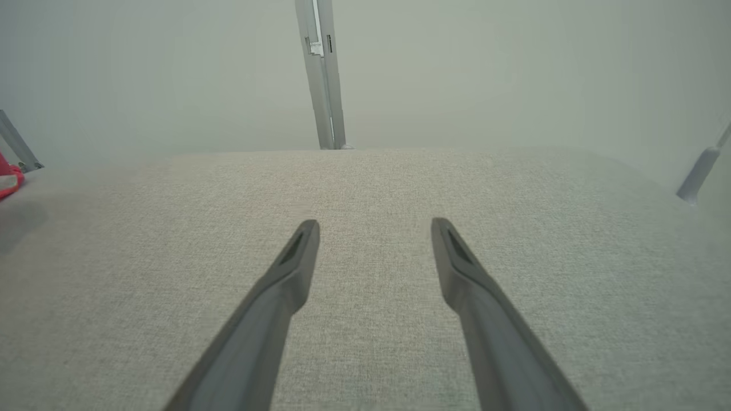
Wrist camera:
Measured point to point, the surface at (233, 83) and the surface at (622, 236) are 70.6 centimetres apart.
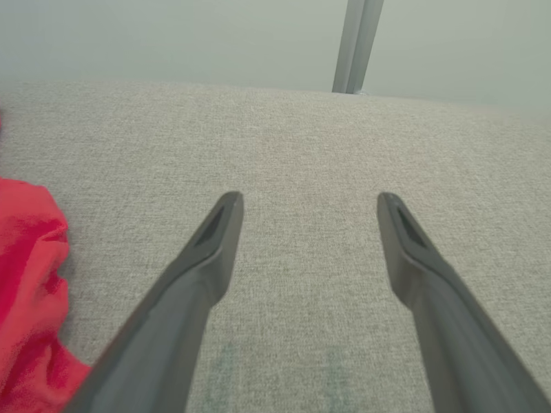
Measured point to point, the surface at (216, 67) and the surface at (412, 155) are 41.0 centimetres apart.
